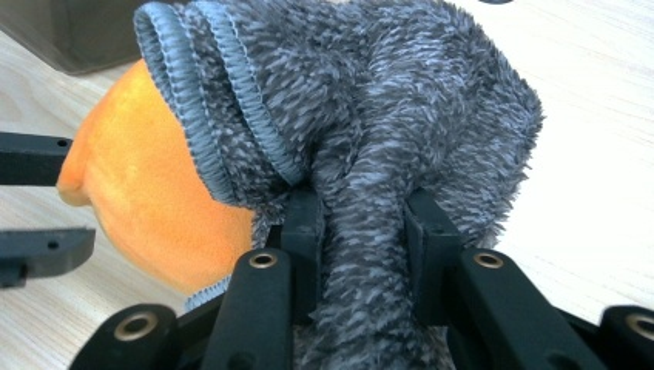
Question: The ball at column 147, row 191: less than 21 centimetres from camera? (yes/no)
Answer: yes

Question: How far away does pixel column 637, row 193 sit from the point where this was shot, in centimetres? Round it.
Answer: approximately 20 centimetres

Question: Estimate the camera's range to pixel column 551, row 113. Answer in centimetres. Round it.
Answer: approximately 22 centimetres

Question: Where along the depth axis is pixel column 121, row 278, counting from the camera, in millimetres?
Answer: approximately 190 millimetres

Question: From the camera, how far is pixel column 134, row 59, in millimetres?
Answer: approximately 252 millimetres

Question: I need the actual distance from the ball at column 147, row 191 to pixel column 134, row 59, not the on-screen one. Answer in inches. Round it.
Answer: approximately 8 inches

